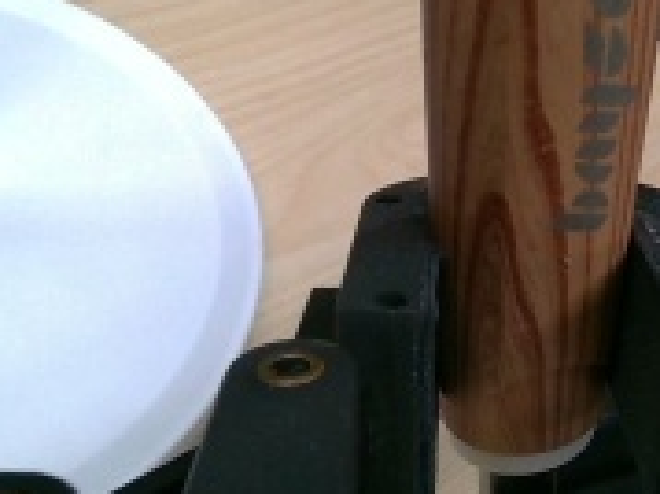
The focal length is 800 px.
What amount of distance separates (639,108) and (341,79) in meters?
0.265

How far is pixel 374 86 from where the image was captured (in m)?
0.343

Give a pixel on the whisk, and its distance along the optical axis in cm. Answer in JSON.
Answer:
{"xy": [547, 86], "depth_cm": 7.8}

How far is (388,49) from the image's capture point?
1.183 ft

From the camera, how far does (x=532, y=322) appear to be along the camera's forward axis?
3.55 inches

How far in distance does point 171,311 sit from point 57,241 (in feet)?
0.125

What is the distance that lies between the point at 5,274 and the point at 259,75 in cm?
13.3

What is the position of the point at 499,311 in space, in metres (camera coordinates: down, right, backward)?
(0.007, 0.020, -0.091)

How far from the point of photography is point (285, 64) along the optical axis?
33.4cm

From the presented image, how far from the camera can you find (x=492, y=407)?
96mm

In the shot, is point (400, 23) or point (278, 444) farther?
point (400, 23)

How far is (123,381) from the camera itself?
0.224 meters

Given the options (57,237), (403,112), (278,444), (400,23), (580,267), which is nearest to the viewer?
(278,444)

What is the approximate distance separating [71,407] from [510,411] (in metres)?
0.151

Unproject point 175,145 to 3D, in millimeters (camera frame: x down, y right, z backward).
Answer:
(-33, -49, -277)

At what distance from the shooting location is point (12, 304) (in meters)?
0.230

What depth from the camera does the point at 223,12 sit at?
34.3cm

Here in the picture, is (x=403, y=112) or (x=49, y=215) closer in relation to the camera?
(x=49, y=215)
